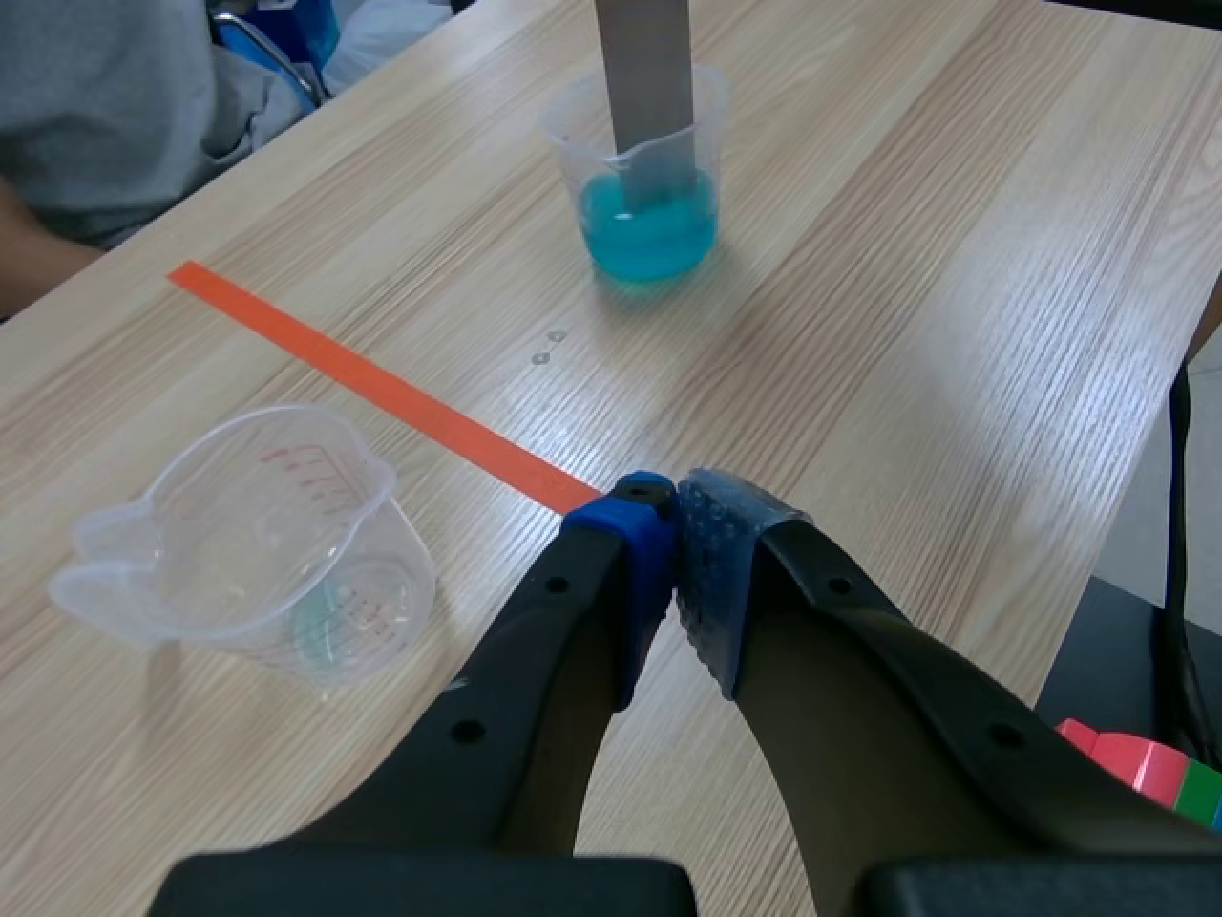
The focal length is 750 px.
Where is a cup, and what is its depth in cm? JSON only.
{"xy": [642, 199], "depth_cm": 37.5}
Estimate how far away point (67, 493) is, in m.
0.39
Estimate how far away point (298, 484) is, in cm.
30.7
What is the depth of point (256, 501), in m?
0.30
